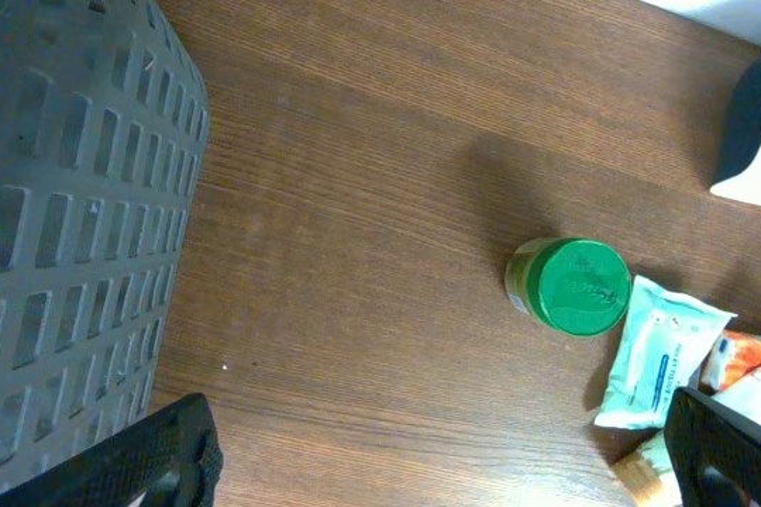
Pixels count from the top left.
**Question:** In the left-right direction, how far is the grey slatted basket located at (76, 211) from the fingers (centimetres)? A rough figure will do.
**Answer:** Left by 14cm

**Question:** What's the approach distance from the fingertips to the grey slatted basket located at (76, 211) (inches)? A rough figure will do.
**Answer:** 4in

